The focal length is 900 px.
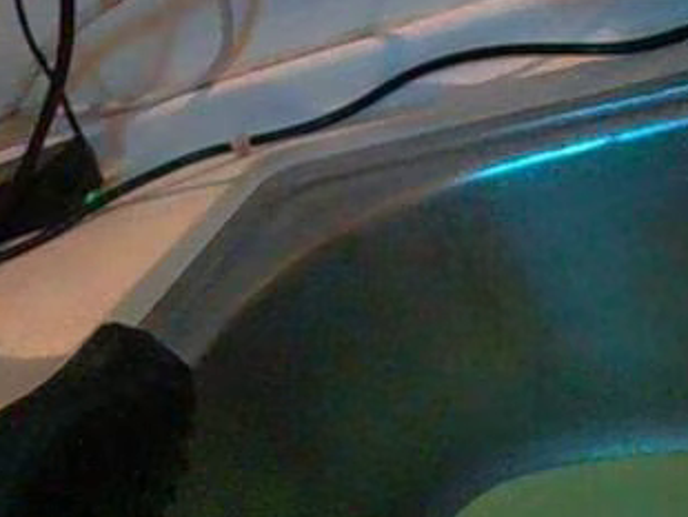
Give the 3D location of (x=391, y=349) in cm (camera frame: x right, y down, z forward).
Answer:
(2.1, 3.8, 37.5)

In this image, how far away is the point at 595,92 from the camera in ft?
1.243

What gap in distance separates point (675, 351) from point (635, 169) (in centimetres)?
8.5

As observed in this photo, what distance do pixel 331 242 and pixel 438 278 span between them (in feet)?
0.157

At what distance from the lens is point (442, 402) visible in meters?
0.387

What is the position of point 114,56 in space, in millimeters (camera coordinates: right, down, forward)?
(-128, -113, 512)

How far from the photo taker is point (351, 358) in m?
0.367

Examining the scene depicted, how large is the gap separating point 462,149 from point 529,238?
0.049 metres

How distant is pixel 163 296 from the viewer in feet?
1.217

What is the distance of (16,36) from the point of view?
518 mm

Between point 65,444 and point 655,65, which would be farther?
point 655,65

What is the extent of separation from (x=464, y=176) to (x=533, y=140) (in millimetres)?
32

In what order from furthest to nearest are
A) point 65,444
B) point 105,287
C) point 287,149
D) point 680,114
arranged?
point 287,149
point 105,287
point 680,114
point 65,444

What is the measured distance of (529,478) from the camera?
1.315ft

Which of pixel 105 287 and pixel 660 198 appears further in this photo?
pixel 105 287

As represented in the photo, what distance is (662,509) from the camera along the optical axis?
1.184ft

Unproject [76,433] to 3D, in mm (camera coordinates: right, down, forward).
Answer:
(-23, 15, 78)

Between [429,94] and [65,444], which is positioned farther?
[429,94]

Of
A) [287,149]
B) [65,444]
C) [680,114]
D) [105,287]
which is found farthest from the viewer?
[287,149]

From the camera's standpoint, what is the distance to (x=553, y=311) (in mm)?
377

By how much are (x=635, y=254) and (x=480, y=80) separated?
13.1 centimetres

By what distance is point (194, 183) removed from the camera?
0.487 m
